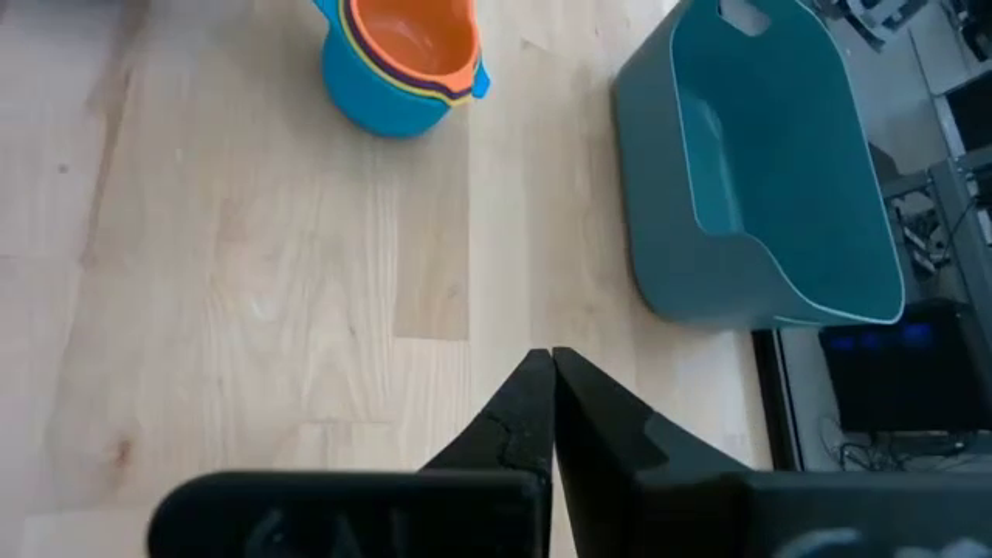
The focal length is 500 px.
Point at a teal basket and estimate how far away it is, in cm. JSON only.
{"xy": [763, 248], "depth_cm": 28.8}
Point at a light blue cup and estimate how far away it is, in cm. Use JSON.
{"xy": [394, 113], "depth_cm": 27.6}
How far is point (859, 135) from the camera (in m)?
0.41
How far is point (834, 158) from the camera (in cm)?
42.7
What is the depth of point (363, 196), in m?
0.29
